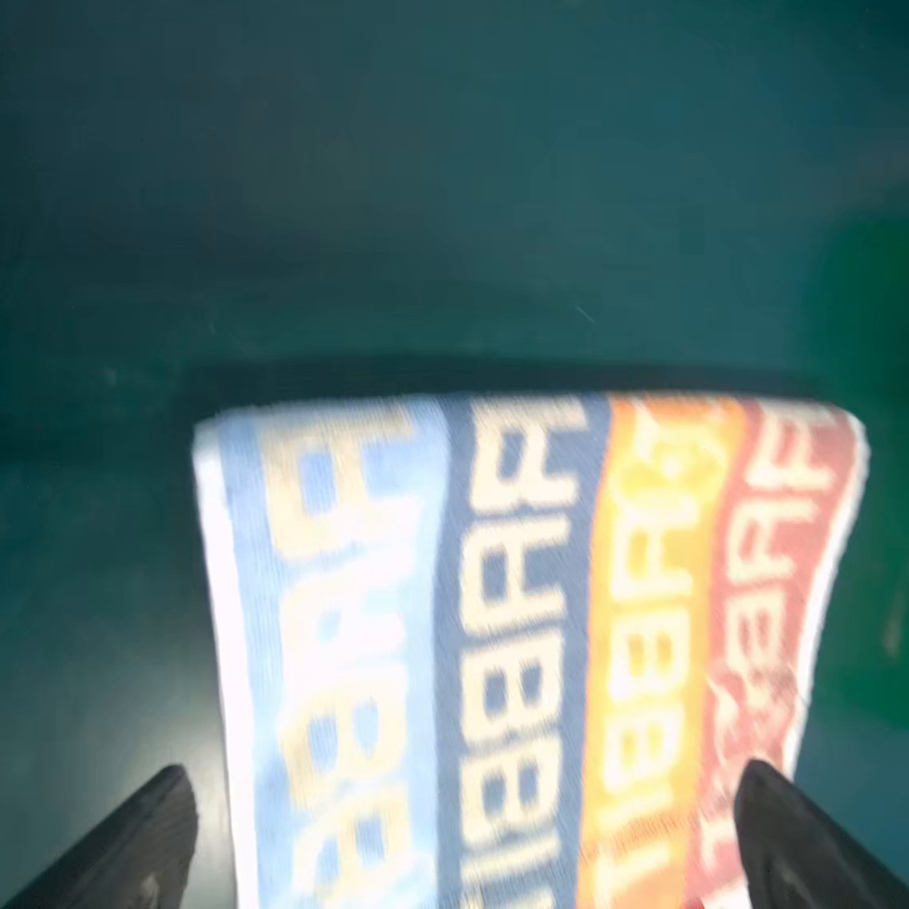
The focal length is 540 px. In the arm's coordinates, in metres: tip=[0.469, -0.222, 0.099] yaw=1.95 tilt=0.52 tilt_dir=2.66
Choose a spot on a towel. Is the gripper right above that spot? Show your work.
Towel: pixel (518, 590)
Where the gripper would land: (363, 594)
Gap right in the image ≈ 0.052 m
Gap up in the image ≈ -0.007 m
Image right, in the arm's axes = (cos(yaw), sin(yaw)) = (cos(1.95), sin(1.95)) = (-0.370, 0.929)
Image up, in the arm's axes = (-sin(yaw), cos(yaw)) = (-0.929, -0.370)
Move = gap right × image right + gap up × image up = 0.052 × (-0.370, 0.929) + (-0.007) × (-0.929, -0.370) = (-0.013, 0.051) m
Target = tip + move = (0.469, -0.222) + (-0.013, 0.051) = (0.456, -0.171) m
Length of the move = √((-0.013)² + 0.051²) = 0.053 m
Lined up (within 0.02 m)? 0.053 ≥ 0.02, so no
